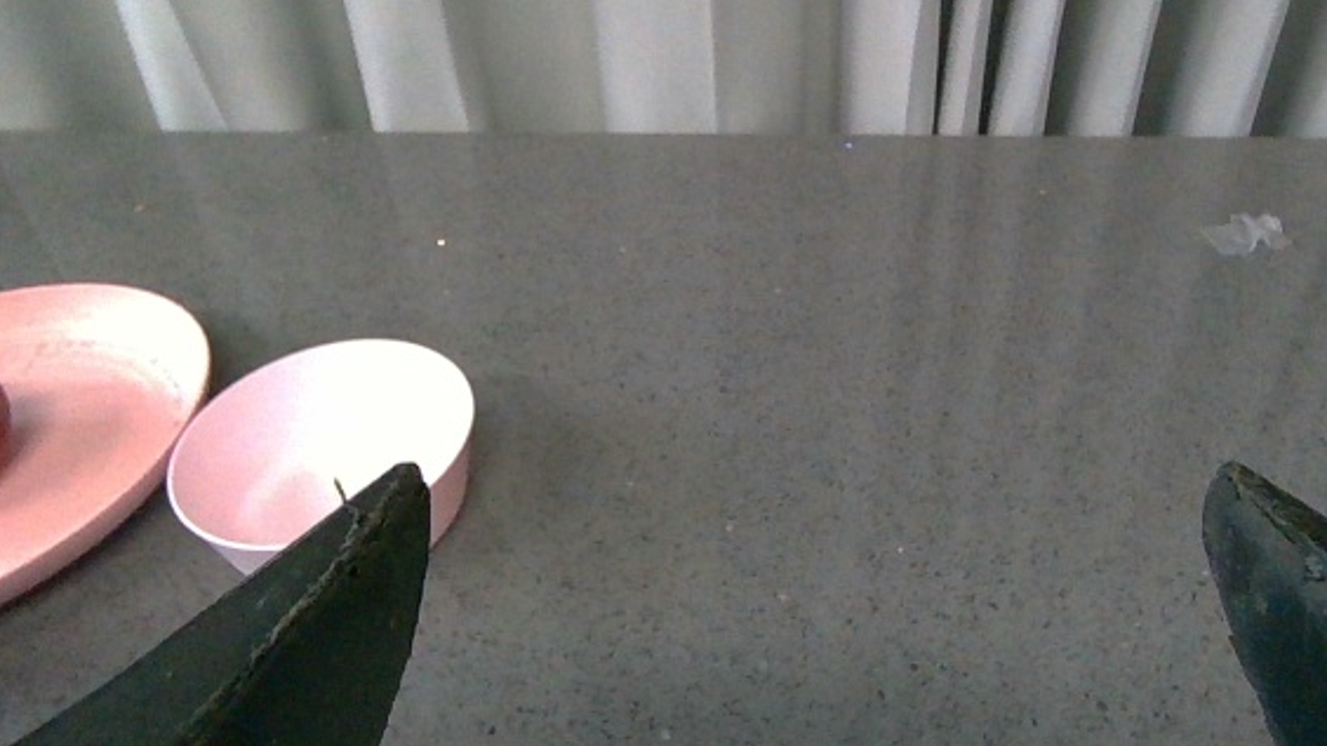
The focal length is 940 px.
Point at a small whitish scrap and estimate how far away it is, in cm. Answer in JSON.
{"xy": [1234, 238], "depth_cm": 59.1}
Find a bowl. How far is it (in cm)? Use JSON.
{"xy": [318, 422], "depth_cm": 42.5}
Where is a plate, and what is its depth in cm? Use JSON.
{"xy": [104, 363], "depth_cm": 48.1}
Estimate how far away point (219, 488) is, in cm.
38.3
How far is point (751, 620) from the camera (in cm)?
35.6
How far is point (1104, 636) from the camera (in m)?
0.35
